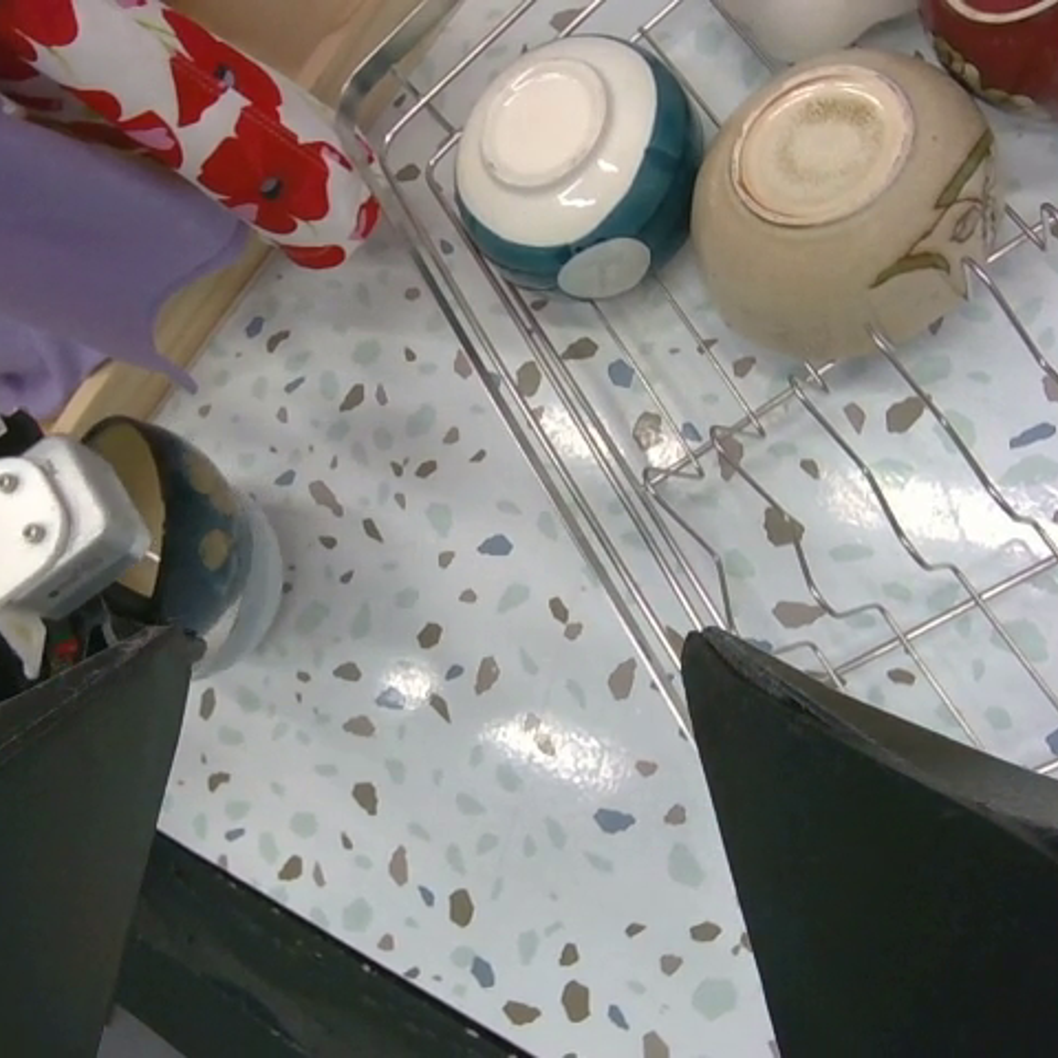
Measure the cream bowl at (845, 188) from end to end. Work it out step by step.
Real span ≈ 10.6 cm
Edge pixels: (800, 64), (892, 340)
Span in pixels = √((892 - 800)² + (340 - 64)²) = 291 px
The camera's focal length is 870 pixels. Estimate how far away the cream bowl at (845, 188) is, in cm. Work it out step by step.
Distance from the camera = focal length · real span / span in pixels = 870 · 10.6 / 291 = 31.7 cm
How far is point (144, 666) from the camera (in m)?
0.130
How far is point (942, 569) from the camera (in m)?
0.352
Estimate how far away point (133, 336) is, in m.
0.408
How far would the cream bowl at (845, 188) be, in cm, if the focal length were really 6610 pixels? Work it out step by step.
Distance from the camera = focal length · real span / span in pixels = 6610 · 10.6 / 291 = 240.8 cm
